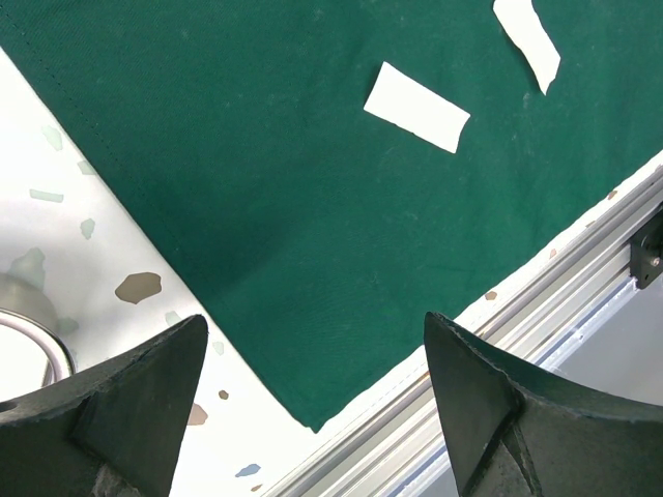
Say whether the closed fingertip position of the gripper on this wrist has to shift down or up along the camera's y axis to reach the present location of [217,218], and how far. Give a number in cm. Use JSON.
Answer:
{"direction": "up", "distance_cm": 3.9}

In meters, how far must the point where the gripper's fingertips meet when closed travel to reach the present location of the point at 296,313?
0.076

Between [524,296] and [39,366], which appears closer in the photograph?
[39,366]

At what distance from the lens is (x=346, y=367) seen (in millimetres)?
253

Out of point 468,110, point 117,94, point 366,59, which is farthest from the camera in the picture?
point 468,110

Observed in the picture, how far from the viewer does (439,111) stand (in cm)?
22.1

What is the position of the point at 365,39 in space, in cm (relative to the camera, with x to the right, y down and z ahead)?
(1.3, -9.9, 18.7)

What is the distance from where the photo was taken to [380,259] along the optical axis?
0.778ft

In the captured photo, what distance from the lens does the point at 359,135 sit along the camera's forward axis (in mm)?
203

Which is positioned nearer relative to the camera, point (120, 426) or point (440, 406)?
point (120, 426)

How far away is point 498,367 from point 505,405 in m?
0.013

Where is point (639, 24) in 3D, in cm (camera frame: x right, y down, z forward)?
(20.9, -15.8, 27.7)

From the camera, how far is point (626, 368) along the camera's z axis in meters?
0.475

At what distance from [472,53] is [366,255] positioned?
0.411ft

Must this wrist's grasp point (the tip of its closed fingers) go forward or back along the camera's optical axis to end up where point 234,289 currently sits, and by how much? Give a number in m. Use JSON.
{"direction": "forward", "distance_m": 0.051}

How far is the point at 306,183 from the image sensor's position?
0.198m

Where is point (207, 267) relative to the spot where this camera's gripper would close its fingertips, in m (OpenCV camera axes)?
(-0.053, -0.017, 0.040)

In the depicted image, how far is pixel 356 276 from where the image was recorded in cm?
23.3

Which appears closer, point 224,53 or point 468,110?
point 224,53

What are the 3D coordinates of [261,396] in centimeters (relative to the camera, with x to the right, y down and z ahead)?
(-4.4, 8.3, 23.3)

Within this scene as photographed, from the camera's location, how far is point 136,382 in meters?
0.093

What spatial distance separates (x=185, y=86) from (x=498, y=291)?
0.840ft

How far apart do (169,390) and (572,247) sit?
1.114ft

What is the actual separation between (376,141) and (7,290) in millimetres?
173

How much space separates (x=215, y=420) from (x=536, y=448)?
194mm

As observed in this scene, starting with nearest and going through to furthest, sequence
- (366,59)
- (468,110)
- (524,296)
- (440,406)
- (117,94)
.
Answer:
(440,406)
(117,94)
(366,59)
(468,110)
(524,296)

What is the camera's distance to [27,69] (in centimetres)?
13.5
